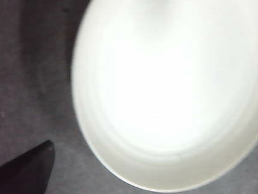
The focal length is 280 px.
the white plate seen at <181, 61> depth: 23.6 cm
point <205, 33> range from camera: 23.9 cm
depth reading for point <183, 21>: 22.7 cm
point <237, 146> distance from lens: 26.3 cm
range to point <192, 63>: 24.1 cm
